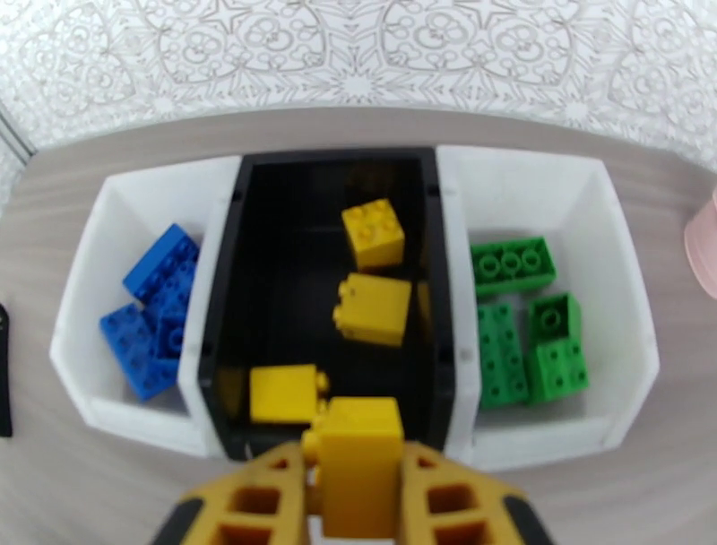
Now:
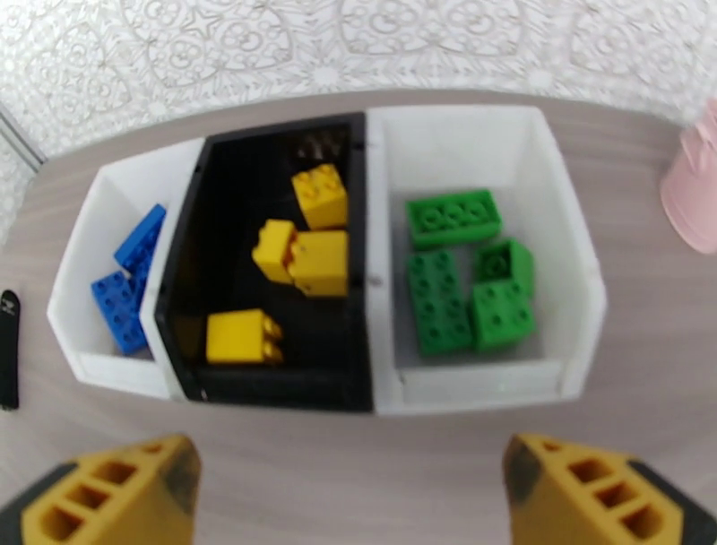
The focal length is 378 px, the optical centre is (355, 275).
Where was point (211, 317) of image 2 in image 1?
[254, 371]
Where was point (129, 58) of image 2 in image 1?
[137, 47]
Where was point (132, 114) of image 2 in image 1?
[134, 108]
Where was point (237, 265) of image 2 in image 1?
[271, 301]
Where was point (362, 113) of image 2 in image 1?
[432, 150]
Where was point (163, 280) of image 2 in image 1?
[205, 334]
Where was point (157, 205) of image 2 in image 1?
[174, 225]
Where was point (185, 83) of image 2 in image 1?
[199, 80]
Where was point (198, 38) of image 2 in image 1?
[219, 31]
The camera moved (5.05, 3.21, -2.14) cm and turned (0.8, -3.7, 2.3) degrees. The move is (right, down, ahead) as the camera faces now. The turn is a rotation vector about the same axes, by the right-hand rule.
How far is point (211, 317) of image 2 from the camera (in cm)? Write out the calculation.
Same point in image 1: (254, 371)
Lens distortion: too large to triangulate
Depth: about 22.9 cm
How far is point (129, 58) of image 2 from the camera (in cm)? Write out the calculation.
Same point in image 1: (137, 47)
Lens distortion: too large to triangulate
Depth: about 34.0 cm
